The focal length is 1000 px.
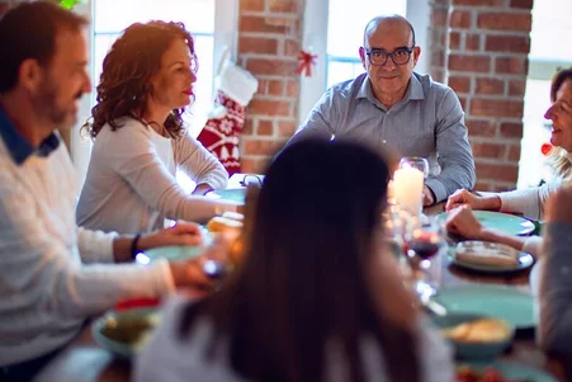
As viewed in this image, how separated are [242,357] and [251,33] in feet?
10.9

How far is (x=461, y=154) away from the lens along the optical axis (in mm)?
3367

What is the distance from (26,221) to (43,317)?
20cm

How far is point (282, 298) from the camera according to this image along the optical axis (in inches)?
47.7

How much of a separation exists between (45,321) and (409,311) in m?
0.92

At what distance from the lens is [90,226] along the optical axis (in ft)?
8.90

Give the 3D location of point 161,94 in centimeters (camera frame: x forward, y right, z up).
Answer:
(279, -34, 27)

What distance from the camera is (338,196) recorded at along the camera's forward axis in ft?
4.03

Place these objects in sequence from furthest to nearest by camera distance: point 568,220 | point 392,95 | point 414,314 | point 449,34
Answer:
point 449,34 → point 392,95 → point 568,220 → point 414,314

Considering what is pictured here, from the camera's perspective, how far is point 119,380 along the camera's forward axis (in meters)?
1.58

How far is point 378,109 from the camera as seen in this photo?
3.52 meters

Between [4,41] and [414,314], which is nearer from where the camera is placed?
[414,314]

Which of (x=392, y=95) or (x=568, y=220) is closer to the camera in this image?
(x=568, y=220)

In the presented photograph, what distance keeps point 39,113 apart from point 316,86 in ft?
8.71

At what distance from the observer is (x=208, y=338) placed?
4.09ft

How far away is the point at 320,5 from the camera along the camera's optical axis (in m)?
4.49

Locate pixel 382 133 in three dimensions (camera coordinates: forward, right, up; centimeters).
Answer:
(351, 34, 20)

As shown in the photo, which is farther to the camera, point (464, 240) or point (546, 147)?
point (546, 147)

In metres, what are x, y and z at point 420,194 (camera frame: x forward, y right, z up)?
(2.59, 0.35, -0.01)

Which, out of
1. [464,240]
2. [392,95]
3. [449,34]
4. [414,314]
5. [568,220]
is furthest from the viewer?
[449,34]

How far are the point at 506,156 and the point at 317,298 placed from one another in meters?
3.23

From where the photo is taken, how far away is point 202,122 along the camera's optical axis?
4.60 meters

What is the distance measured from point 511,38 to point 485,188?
2.15 ft
